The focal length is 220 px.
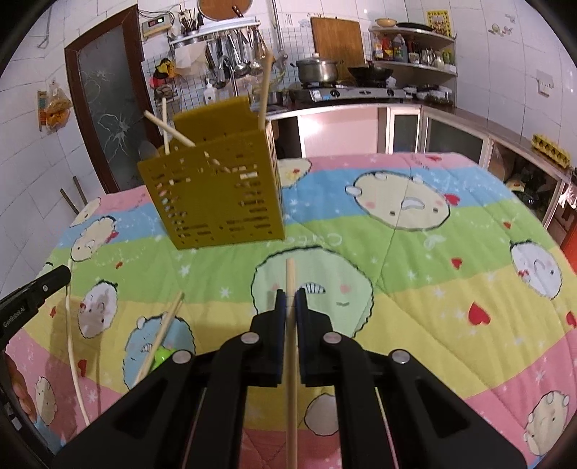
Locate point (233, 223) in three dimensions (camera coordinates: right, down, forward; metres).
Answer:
(-0.064, -0.016, 0.250)

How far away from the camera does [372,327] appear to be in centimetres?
16.4

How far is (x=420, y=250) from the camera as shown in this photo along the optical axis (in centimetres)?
20.9

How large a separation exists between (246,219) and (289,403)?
0.20m

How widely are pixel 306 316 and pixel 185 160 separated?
192mm

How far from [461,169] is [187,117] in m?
0.47

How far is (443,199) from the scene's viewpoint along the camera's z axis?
26.3cm

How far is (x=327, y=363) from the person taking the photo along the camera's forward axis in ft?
0.23

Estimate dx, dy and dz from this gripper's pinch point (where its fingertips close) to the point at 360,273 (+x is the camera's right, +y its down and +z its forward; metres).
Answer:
(0.068, -0.001, 0.077)

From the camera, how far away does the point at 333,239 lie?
0.25 meters

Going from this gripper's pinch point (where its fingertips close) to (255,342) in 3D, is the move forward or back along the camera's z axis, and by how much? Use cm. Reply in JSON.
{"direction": "back", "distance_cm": 5.5}

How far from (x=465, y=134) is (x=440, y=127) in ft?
0.65

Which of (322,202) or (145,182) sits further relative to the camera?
(322,202)

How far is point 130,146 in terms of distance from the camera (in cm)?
121.5

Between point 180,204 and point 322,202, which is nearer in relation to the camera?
point 180,204

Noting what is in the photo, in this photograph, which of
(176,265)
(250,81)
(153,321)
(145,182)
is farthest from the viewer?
(250,81)

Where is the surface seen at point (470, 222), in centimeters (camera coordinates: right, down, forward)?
(23.7, -1.8, 22.0)

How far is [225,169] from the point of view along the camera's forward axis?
20.9 cm

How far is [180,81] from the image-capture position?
106.6 centimetres

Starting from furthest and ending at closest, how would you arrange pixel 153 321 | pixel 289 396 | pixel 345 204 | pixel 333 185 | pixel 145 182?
pixel 333 185 → pixel 345 204 → pixel 145 182 → pixel 153 321 → pixel 289 396

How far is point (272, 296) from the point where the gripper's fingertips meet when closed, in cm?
7.5

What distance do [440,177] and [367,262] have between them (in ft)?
0.78

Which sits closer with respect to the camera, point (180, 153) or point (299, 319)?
point (299, 319)

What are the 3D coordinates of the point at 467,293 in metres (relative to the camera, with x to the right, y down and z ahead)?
(0.169, 0.054, 0.156)

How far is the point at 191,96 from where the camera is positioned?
1.16 m

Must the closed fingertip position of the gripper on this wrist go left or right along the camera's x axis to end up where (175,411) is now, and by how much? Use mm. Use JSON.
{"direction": "left", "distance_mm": 32}

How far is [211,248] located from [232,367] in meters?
0.22
